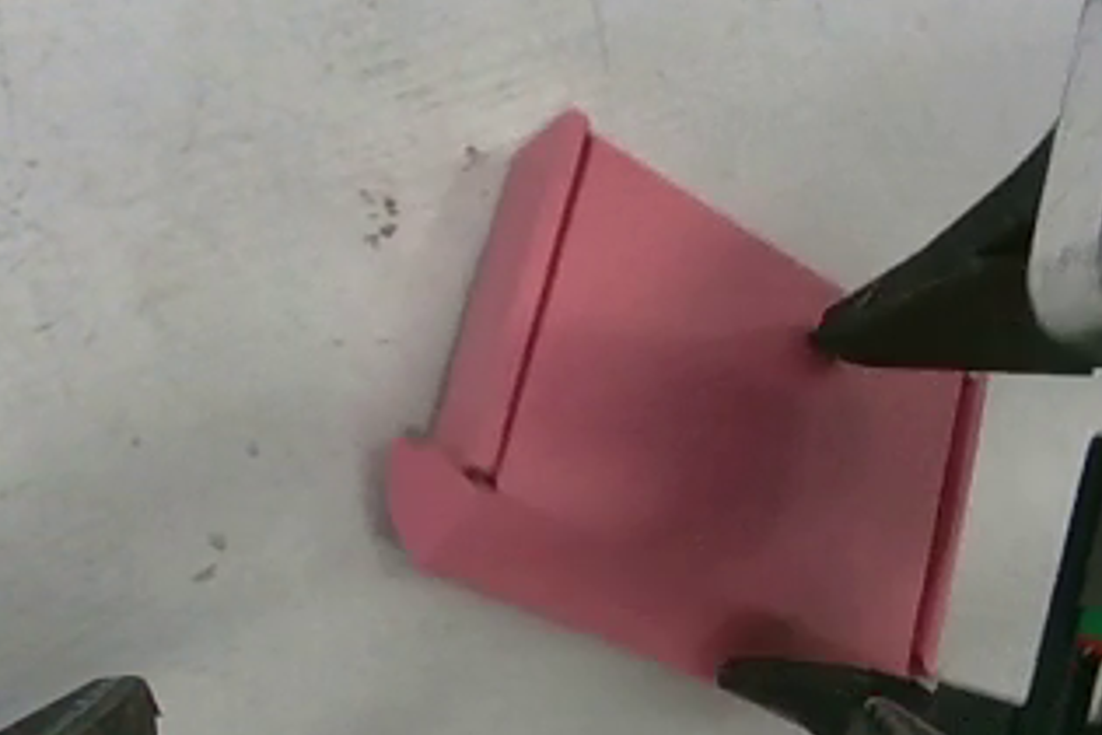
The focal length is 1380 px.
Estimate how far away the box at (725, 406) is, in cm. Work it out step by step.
Physical size ≈ 9.6 cm
Opposite edges: (623, 645), (790, 256)
Size in the image = √((790 - 623)² + (645 - 256)²) = 423 px
Distance = focal length · physical size / size in the image = 1380 · 9.6 / 423 = 31.3 cm
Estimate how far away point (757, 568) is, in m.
0.307
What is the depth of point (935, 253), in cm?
27.5
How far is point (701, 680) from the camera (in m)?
0.328
